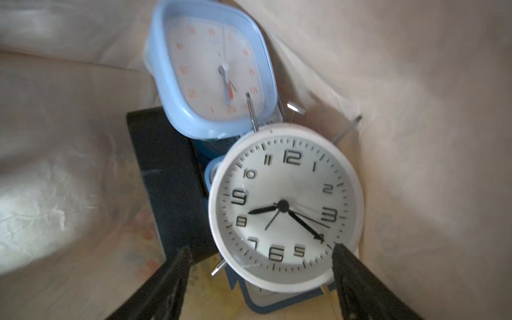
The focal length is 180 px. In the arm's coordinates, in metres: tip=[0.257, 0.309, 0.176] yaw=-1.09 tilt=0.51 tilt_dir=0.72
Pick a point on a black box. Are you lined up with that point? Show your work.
Black box: pixel (169, 177)
Where the gripper would land: (264, 235)
Error right in the picture ≈ -0.089 m
Error up in the picture ≈ 0.035 m
Picture right, in the arm's axes = (cos(yaw), sin(yaw)) = (cos(-1.09), sin(-1.09)) = (0.462, -0.887)
Picture up, in the arm's axes = (-sin(yaw), cos(yaw)) = (0.887, 0.462)
Move = error right × picture right + error up × picture up = -0.089 × (0.462, -0.887) + 0.035 × (0.887, 0.462) = (-0.010, 0.095) m
Goal = tip + move = (0.257, 0.309) + (-0.010, 0.095) = (0.247, 0.404) m
Length of the move = √((-0.010)² + 0.095²) = 0.096 m
Lined up (within 0.02 m)? 0.096 ≥ 0.02, so no
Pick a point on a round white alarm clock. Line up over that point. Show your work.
Round white alarm clock: pixel (285, 207)
Where the gripper would land: (264, 235)
Error right in the picture ≈ 0.014 m
Error up in the picture ≈ 0.019 m
Picture right, in the arm's axes = (cos(yaw), sin(yaw)) = (cos(-1.09), sin(-1.09)) = (0.462, -0.887)
Picture up, in the arm's axes = (-sin(yaw), cos(yaw)) = (0.887, 0.462)
Move = error right × picture right + error up × picture up = 0.014 × (0.462, -0.887) + 0.019 × (0.887, 0.462) = (0.023, -0.004) m
Goal = tip + move = (0.257, 0.309) + (0.023, -0.004) = (0.280, 0.305) m
Length of the move = √(0.023² + (-0.004)²) = 0.023 m
Lined up before the move (within 0.02 m)? 0.023 ≥ 0.02, so no
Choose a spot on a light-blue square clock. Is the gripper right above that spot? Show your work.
Light-blue square clock: pixel (213, 69)
Where the gripper would land: (264, 235)
Error right in the picture ≈ -0.038 m
Error up in the picture ≈ 0.111 m
Picture right, in the arm's axes = (cos(yaw), sin(yaw)) = (cos(-1.09), sin(-1.09)) = (0.462, -0.887)
Picture up, in the arm's axes = (-sin(yaw), cos(yaw)) = (0.887, 0.462)
Move = error right × picture right + error up × picture up = -0.038 × (0.462, -0.887) + 0.111 × (0.887, 0.462) = (0.081, 0.085) m
Goal = tip + move = (0.257, 0.309) + (0.081, 0.085) = (0.338, 0.394) m
Length of the move = √(0.081² + 0.085²) = 0.117 m
Lined up (within 0.02 m)? 0.117 ≥ 0.02, so no
